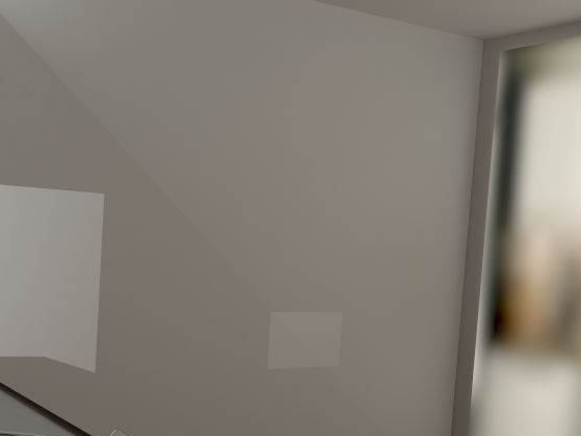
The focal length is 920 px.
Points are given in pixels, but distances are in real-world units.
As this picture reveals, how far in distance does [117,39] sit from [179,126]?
1.65ft

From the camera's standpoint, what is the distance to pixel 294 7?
485cm

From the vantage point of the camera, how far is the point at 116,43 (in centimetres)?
429

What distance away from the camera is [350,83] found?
16.6ft

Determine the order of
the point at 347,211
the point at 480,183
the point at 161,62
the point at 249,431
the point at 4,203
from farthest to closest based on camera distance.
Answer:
the point at 480,183 → the point at 347,211 → the point at 249,431 → the point at 161,62 → the point at 4,203

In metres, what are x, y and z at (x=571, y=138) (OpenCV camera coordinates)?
(1.46, -0.41, 5.00)

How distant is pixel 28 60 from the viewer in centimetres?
405

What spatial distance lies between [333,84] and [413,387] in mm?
1790

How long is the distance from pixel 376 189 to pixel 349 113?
449 mm

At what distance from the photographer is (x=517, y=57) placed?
5349 millimetres

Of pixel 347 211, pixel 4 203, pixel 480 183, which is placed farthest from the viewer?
pixel 480 183

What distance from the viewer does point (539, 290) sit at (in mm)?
5067

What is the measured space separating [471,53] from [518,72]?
34 cm

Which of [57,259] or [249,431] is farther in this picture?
[249,431]

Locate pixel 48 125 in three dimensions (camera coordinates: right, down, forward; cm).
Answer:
(-109, -42, 411)

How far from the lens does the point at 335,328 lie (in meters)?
5.03

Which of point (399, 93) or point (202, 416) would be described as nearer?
point (202, 416)

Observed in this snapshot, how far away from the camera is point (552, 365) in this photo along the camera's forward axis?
4953 mm

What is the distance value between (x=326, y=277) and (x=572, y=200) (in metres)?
1.33

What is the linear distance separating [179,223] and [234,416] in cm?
105

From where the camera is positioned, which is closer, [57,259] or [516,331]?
[57,259]

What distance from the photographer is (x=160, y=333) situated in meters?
4.44

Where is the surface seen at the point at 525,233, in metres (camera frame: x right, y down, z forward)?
(1.28, 0.09, 5.18)
